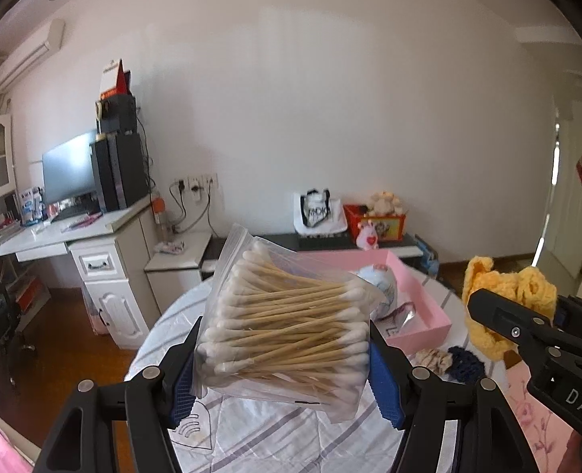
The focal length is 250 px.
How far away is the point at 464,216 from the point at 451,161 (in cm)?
47.9

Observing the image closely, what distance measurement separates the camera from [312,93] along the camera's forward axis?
1.211 m

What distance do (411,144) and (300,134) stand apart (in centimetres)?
72.7

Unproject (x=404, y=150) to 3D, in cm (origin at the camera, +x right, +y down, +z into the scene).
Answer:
(71.9, -55.9, 138.3)

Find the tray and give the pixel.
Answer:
(424,299)

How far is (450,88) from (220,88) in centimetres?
150.9

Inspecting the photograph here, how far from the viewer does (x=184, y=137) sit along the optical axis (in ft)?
3.981

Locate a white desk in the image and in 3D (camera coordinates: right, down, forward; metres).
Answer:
[81, 234], at (-0.933, -0.033, 0.808)

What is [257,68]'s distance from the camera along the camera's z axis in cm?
111.9

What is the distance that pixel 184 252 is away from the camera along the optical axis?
3.886 ft

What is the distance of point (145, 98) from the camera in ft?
3.546

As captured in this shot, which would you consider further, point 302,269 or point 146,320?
point 146,320

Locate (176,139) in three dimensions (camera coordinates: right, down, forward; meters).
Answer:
(-0.637, -0.560, 1.208)

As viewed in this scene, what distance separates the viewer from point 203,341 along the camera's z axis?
8.1cm

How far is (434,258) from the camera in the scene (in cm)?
130.0

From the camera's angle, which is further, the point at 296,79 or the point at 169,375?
the point at 296,79

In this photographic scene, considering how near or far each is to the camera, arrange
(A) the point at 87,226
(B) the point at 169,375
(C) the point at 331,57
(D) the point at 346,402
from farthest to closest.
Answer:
(C) the point at 331,57 > (A) the point at 87,226 > (D) the point at 346,402 > (B) the point at 169,375

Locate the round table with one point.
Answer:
(268, 447)

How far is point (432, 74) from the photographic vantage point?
1.180m

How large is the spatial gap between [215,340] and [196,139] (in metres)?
1.380

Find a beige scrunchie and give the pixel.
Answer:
(434, 357)
